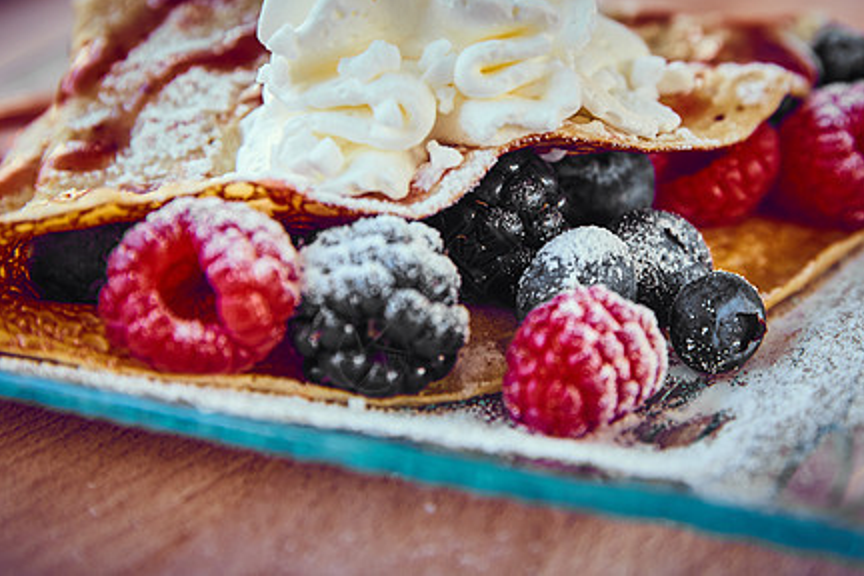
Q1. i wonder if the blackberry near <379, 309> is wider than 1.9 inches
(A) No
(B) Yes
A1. A

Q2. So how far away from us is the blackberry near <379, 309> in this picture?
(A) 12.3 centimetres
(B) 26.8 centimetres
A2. A

